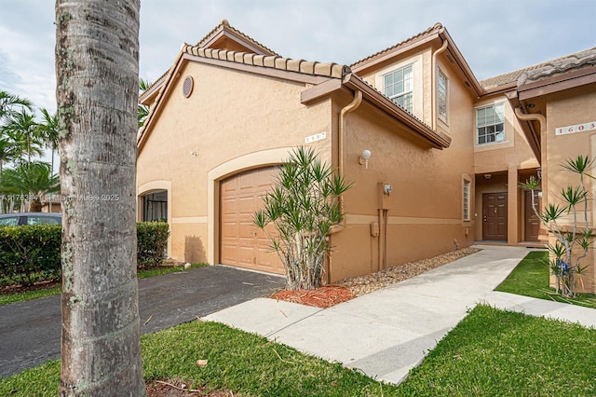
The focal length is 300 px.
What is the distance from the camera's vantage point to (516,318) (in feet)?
12.6

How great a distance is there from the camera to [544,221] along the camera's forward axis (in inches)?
197

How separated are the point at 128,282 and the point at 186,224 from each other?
307 inches

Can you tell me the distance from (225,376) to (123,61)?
8.11 ft

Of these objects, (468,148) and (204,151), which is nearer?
(204,151)

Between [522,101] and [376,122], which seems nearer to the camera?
[522,101]

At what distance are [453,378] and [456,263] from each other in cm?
664

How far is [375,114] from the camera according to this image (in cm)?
673

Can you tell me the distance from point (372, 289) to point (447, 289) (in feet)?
4.41

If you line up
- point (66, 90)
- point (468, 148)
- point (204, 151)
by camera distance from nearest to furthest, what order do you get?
point (66, 90) → point (204, 151) → point (468, 148)

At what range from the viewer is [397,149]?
7.81 meters

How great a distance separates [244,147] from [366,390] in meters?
5.94

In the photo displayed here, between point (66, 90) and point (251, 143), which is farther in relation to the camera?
point (251, 143)

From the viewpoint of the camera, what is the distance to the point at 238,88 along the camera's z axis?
7.48 m

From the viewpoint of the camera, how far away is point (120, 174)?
1.62 metres

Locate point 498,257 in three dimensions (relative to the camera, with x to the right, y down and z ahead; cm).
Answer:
(623, 184, 926)

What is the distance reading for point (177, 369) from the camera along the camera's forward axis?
2648mm

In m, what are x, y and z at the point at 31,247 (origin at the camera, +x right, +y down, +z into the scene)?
(-5.34, 0.98, 5.97)

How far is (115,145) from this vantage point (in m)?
1.60

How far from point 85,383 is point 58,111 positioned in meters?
1.42

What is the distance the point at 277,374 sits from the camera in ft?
8.46

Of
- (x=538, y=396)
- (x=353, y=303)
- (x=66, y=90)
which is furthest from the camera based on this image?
(x=353, y=303)

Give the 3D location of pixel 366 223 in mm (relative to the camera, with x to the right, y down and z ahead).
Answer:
(1509, 544, 6578)
